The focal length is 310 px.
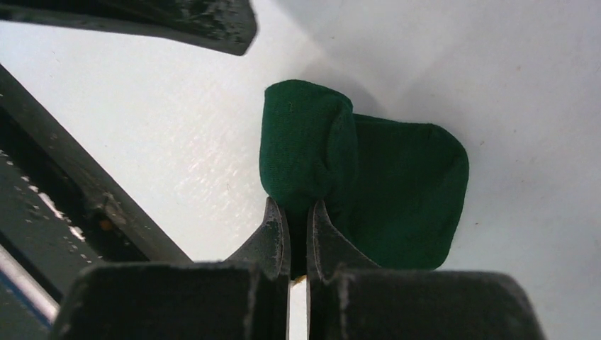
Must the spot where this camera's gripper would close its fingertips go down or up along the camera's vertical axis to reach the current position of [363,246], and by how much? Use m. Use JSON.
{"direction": "down", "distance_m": 0.022}

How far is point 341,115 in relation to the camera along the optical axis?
132mm

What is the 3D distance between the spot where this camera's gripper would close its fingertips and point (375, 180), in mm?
41

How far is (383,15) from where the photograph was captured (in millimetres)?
156

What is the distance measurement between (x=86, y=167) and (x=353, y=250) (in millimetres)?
197

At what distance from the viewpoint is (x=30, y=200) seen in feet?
0.62

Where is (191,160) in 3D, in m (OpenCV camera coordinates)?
(-0.065, -0.006, 0.176)

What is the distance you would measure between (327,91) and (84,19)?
0.09 m

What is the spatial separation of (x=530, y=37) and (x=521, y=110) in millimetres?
35

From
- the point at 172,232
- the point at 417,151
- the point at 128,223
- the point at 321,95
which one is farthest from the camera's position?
the point at 128,223

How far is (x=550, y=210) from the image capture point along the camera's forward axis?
0.512 ft

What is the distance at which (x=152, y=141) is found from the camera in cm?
17.8

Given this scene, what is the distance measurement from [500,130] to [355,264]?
0.13 metres

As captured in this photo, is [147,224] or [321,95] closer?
[321,95]

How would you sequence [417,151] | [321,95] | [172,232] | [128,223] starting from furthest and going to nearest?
[128,223] → [172,232] → [417,151] → [321,95]

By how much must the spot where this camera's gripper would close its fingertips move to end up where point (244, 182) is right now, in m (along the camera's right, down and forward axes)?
(-0.031, -0.010, 0.024)

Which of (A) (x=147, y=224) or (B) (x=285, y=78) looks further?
(A) (x=147, y=224)

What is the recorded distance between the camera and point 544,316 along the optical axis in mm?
162

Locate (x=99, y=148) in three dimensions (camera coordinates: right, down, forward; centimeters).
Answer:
(-12.2, -1.3, 18.2)

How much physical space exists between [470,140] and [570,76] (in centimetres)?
5.5

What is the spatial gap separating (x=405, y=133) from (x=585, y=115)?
0.290ft

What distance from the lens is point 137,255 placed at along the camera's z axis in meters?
0.20

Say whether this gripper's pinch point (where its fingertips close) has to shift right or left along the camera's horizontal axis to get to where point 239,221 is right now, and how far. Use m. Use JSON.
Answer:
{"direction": "left", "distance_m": 0.035}

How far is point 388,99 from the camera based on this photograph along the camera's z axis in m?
0.16

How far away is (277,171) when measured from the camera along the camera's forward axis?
12.6cm

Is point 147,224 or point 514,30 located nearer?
point 514,30

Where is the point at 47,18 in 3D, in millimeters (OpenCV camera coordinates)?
(-54, -32, 64)
